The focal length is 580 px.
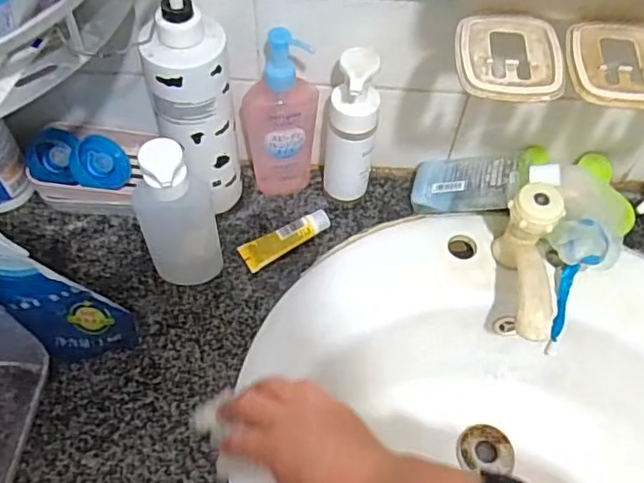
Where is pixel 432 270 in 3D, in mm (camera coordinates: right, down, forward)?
(107, 28, 568)

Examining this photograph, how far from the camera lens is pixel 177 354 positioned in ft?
1.73

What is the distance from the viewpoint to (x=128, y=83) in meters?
0.57

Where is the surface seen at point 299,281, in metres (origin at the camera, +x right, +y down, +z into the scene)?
(-0.022, 0.039, 0.571)

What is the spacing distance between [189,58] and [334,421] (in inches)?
11.68

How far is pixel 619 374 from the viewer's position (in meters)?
0.56

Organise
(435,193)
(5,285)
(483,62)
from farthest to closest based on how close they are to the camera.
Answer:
(435,193) → (5,285) → (483,62)

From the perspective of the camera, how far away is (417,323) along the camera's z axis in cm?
56.3

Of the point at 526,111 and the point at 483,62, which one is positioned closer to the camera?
the point at 483,62

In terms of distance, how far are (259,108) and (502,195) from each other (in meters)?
0.26

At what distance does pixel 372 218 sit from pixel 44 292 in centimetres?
32.4

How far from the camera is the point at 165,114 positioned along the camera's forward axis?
497 mm

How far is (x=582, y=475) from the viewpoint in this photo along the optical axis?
58.7 centimetres

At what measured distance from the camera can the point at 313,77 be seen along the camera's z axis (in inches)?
21.54

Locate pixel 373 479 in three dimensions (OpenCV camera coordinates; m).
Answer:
(0.032, 0.152, 0.372)

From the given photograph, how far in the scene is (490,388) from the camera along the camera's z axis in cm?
63.8

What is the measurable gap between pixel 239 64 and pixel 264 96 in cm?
3.8

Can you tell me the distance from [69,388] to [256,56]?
336 mm

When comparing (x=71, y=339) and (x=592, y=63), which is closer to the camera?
(x=592, y=63)

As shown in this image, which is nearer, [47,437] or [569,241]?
[47,437]

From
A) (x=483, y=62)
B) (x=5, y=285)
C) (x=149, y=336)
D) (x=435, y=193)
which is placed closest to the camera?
(x=483, y=62)

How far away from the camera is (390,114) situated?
587mm

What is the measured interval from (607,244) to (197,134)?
0.38 metres
